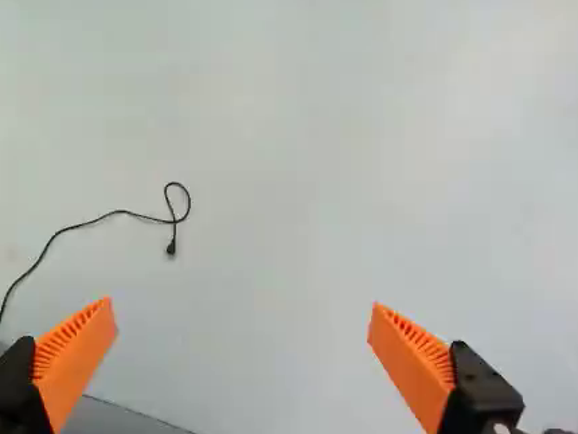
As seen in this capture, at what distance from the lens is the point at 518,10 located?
7.819 ft

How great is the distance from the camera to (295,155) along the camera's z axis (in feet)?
4.310

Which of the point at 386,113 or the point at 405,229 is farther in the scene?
the point at 386,113

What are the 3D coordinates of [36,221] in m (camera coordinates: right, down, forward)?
(-0.797, 0.011, 0.924)

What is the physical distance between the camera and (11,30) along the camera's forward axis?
1.311 meters

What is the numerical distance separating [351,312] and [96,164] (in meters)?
1.008

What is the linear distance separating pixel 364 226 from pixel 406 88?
0.851 metres

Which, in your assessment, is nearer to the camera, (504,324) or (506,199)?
(504,324)

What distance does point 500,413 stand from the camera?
0.394ft

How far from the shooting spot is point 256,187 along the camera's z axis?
119.2 cm

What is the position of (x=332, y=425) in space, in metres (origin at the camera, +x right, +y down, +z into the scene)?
(0.119, 0.566, 0.852)

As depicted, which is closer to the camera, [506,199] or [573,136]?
[506,199]

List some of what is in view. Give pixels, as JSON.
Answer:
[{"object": "black cable", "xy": [73, 229]}]

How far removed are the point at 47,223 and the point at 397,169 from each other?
1.297m

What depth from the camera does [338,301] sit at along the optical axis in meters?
1.041

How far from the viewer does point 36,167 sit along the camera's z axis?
1016 millimetres

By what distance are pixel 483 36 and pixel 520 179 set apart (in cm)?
105.7

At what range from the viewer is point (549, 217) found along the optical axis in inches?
56.46
